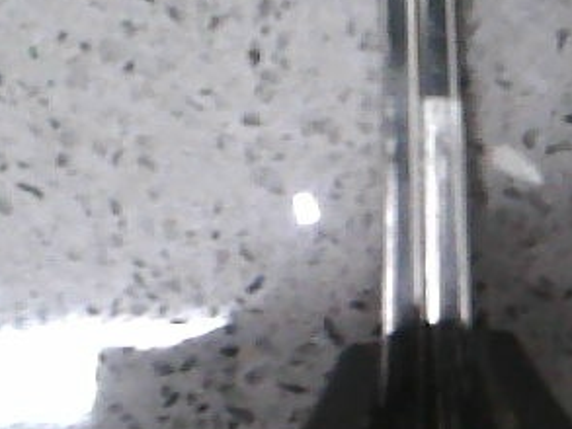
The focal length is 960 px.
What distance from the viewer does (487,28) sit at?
0.121 m

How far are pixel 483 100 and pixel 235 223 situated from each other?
0.037 m

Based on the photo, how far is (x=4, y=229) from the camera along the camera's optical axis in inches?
5.33

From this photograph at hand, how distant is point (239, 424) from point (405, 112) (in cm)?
4.7

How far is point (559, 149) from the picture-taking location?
0.396 feet

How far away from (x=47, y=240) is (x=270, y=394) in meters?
0.036

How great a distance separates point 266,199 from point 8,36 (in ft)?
0.132

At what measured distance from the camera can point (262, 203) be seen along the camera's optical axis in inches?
5.07

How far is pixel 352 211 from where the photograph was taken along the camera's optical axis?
0.416 feet

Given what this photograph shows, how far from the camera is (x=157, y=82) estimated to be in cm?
13.0

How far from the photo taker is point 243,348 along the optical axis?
13.1 centimetres

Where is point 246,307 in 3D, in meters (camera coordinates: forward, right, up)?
(0.131, -0.005, -0.012)

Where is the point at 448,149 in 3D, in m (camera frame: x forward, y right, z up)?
(0.123, 0.021, 0.008)

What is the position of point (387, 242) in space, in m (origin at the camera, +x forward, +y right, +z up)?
(0.125, 0.013, -0.004)

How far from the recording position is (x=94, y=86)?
0.131 metres

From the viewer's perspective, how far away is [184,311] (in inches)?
5.21
